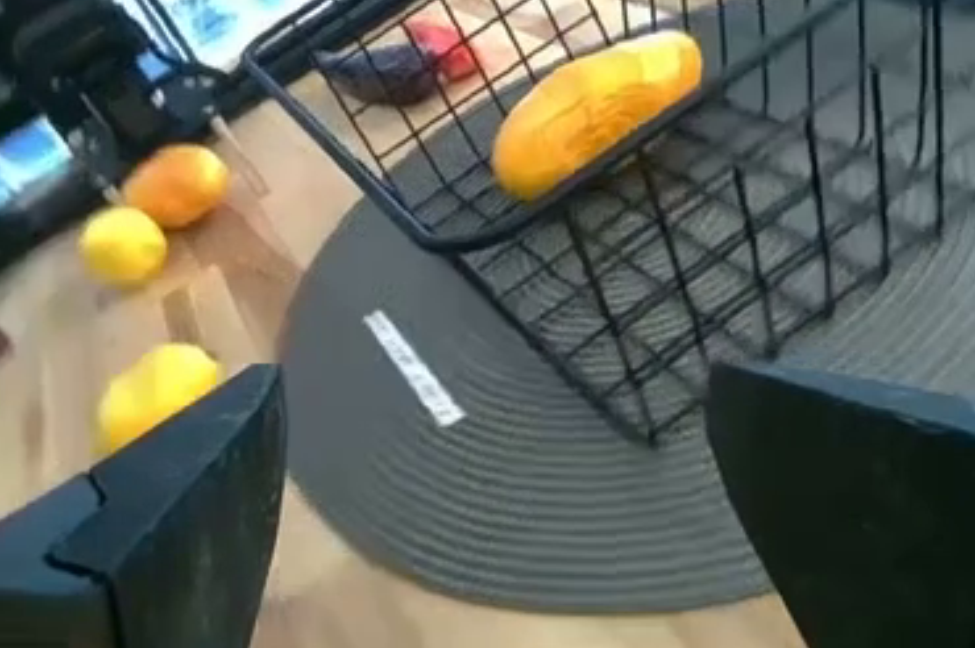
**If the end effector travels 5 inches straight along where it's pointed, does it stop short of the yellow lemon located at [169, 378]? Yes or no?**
Yes.

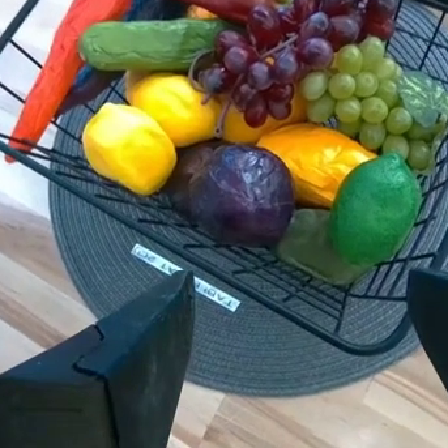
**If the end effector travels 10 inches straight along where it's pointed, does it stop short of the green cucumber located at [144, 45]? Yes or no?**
No.

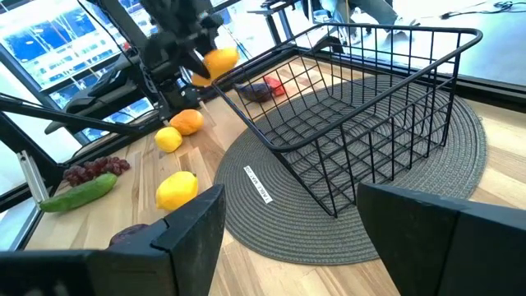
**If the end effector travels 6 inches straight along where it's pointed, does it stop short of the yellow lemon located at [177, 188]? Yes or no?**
Yes.

